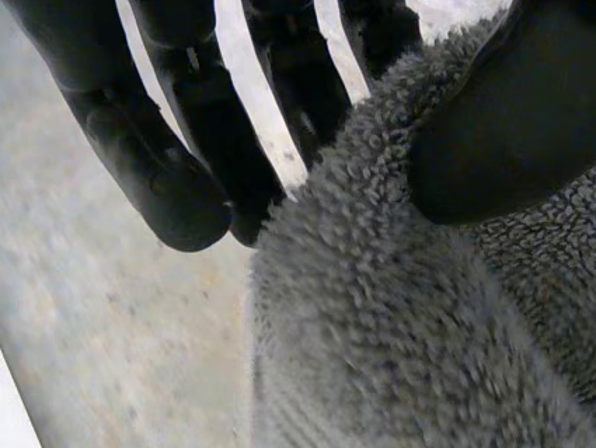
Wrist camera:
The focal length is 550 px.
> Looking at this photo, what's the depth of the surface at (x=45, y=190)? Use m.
0.777m from the camera.
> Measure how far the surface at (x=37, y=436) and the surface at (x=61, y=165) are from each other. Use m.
Around 0.352m, point to point.
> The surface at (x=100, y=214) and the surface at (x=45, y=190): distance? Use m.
It comes to 0.098m.
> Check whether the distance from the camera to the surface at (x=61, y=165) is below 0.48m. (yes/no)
No
